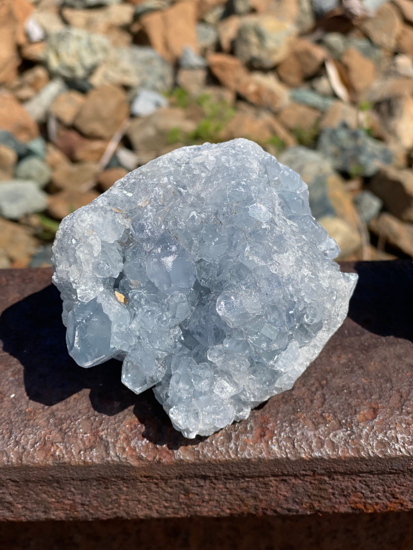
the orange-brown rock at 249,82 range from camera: 46 cm
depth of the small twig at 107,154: 42 cm
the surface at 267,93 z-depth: 45 cm
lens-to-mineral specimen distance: 22 cm
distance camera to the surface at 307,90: 47 cm
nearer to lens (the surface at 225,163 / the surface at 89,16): the surface at 225,163
